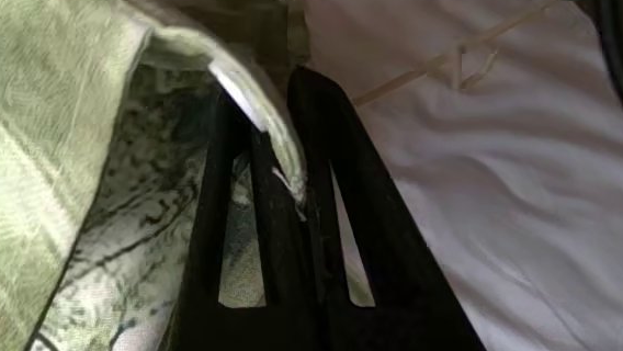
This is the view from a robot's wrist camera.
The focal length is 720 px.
1. ok so the point at (x=521, y=81) and the point at (x=479, y=301), which one is further away from the camera in this shot
The point at (x=521, y=81), I'd say.
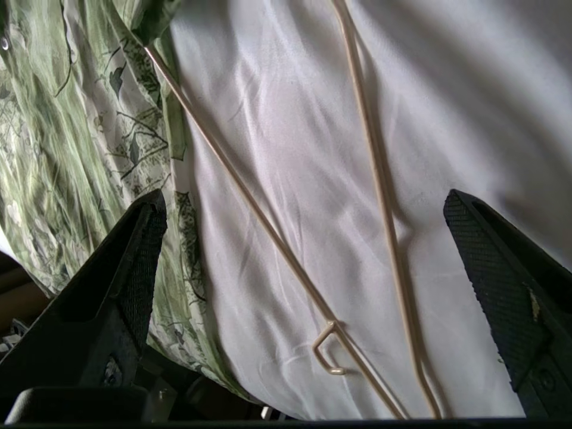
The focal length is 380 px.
2. ok so the point at (x=23, y=100) and the point at (x=218, y=155), which one is further away from the camera in this shot
The point at (x=23, y=100), I'd say.
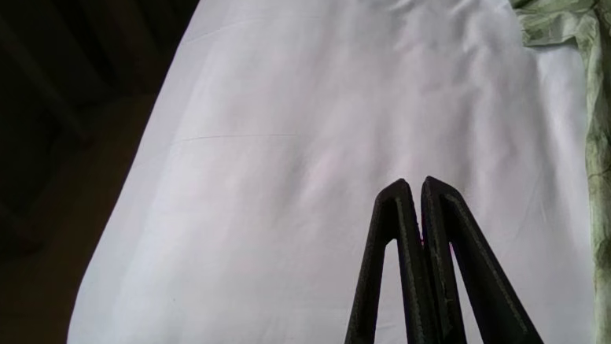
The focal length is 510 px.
3. ok so the point at (x=68, y=3) and the point at (x=551, y=5), which one is further away from the camera in this shot
The point at (x=68, y=3), I'd say.
